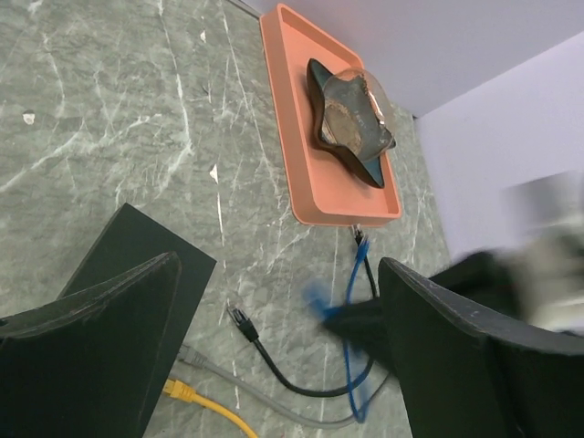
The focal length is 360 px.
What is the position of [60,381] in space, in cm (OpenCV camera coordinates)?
(-4.9, 3.4, 7.6)

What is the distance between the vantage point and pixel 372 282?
0.551 metres

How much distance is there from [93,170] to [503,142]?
2.627 ft

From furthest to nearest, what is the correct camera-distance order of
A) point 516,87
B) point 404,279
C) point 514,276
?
point 516,87 > point 514,276 > point 404,279

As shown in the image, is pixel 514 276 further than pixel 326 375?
No

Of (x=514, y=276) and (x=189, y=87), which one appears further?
(x=189, y=87)

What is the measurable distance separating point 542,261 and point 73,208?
33.6 cm

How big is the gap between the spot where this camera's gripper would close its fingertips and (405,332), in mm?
58

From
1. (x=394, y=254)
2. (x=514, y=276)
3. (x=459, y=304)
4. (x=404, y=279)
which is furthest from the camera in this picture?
(x=394, y=254)

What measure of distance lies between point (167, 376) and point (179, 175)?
0.196m

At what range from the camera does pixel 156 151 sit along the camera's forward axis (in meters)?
0.364

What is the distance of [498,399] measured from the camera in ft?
0.208

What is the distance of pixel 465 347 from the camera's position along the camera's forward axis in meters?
0.075

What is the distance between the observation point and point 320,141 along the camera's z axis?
1.618 ft

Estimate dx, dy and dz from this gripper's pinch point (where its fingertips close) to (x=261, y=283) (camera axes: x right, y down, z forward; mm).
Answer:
(-27, 53, 258)

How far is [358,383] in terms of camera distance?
46.4 centimetres

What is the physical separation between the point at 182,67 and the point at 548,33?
707mm

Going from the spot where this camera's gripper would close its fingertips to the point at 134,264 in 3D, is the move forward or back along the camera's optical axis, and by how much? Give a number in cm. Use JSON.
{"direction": "forward", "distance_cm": 14.1}

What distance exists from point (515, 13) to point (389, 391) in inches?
26.77

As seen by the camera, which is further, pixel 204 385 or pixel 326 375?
pixel 326 375

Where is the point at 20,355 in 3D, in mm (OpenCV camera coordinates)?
(-49, 24, 64)

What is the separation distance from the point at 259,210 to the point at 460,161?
607 mm

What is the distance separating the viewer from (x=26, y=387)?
66 millimetres

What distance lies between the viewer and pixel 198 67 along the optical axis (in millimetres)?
440

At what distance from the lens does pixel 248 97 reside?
1.600 ft

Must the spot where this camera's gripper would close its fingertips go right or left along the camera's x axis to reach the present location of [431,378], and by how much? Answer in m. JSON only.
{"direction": "right", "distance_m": 0.043}

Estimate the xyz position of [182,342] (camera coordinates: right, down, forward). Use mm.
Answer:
(-98, 110, 323)
